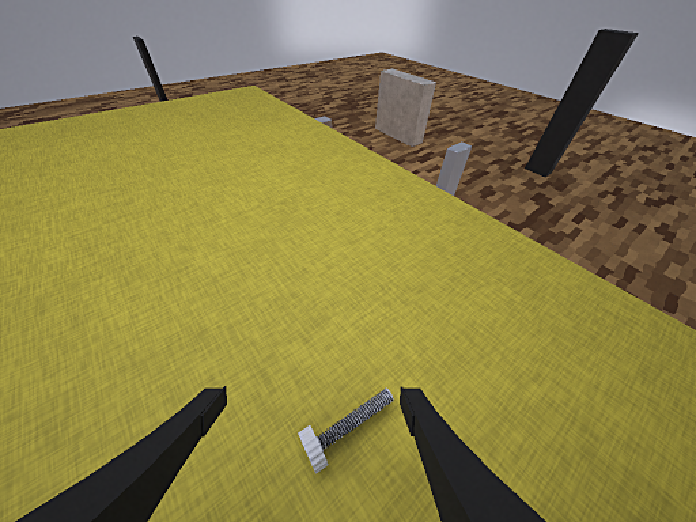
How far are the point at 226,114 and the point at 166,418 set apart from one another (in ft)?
1.482

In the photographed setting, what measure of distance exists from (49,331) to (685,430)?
39.1 centimetres

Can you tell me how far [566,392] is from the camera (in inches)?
6.51

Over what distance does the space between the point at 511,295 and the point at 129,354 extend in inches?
10.64

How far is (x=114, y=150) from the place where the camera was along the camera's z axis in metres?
0.356

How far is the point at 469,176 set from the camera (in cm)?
212.3

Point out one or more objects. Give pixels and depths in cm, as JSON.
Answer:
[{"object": "bolt", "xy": [340, 428], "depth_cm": 13.8}]

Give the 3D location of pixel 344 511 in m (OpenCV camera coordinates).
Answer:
(-0.002, 0.115, 0.126)

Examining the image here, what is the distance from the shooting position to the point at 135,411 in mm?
152

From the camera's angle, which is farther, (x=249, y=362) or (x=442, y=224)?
(x=442, y=224)

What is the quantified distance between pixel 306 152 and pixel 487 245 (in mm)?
251

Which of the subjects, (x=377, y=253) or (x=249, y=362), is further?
(x=377, y=253)

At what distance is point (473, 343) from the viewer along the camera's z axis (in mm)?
185

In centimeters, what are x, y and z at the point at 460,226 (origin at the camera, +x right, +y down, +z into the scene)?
(11.0, -3.4, 27.0)

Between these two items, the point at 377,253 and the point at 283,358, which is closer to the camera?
the point at 283,358

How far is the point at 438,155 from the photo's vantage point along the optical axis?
7.683ft

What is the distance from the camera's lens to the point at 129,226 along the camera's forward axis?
10.08 inches

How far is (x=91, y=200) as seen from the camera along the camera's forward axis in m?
0.281
